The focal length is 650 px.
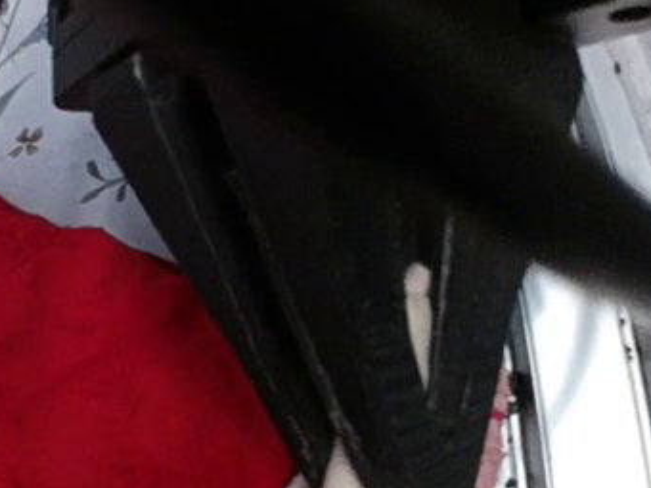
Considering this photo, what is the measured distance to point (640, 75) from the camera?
16.1cm

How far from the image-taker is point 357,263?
0.250 ft

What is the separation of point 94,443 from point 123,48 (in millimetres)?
71

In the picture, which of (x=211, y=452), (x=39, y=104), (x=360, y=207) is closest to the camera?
(x=360, y=207)

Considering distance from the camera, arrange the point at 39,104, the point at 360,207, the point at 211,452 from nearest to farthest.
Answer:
1. the point at 360,207
2. the point at 211,452
3. the point at 39,104

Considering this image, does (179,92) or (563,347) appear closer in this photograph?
(179,92)

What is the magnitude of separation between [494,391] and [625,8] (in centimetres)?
6.1

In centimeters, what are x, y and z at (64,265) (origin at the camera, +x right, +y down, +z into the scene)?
(-5.5, 0.4, 12.9)

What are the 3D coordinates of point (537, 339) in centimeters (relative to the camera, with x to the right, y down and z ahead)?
(4.4, 2.0, 13.0)

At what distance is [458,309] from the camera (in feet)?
0.305

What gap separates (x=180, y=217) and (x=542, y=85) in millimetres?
56

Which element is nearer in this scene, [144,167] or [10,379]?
[144,167]

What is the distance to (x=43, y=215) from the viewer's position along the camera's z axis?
153 millimetres

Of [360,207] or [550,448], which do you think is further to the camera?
[550,448]

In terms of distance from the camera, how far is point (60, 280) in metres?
0.128

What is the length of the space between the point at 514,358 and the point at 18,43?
0.570 feet

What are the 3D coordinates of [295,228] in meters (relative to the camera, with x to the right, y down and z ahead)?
(-0.003, -0.002, 0.076)

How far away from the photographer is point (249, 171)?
0.077 meters

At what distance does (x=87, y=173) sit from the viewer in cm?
15.9

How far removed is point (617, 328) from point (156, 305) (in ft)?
0.314

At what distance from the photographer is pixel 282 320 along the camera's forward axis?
0.092 meters

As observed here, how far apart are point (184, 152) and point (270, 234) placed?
0.73 inches

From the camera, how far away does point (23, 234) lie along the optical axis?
136 mm
